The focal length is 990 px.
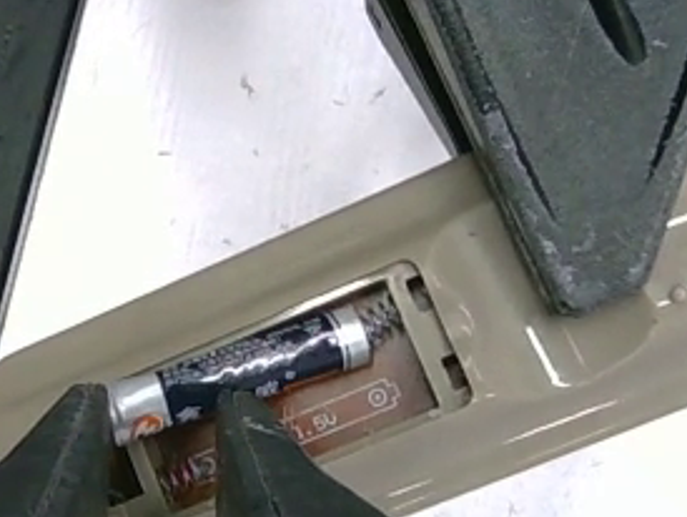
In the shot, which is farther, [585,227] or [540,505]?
[540,505]

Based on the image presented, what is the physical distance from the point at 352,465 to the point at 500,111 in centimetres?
5.6

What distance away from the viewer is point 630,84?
0.147 m

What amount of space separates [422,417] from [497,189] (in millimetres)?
36

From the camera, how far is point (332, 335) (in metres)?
0.154

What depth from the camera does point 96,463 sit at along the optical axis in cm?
12.1

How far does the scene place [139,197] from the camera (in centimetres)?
35.5

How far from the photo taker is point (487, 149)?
147mm

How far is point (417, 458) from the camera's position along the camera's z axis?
151 mm

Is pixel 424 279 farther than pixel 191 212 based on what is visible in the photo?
No

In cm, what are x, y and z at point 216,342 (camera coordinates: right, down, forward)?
(-2.0, 1.3, 15.6)

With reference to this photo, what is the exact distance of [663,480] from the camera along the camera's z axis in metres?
0.365

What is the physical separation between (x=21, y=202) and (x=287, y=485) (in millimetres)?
273

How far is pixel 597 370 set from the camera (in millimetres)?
150

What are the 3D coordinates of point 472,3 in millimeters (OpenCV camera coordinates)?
(18, -37, 149)

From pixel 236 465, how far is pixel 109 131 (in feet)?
0.870

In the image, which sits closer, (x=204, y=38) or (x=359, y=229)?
(x=359, y=229)

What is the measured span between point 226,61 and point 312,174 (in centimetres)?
5.3

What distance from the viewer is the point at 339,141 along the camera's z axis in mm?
367

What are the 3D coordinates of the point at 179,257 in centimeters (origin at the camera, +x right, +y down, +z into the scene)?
(-6.0, 0.0, 35.4)

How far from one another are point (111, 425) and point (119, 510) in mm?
15
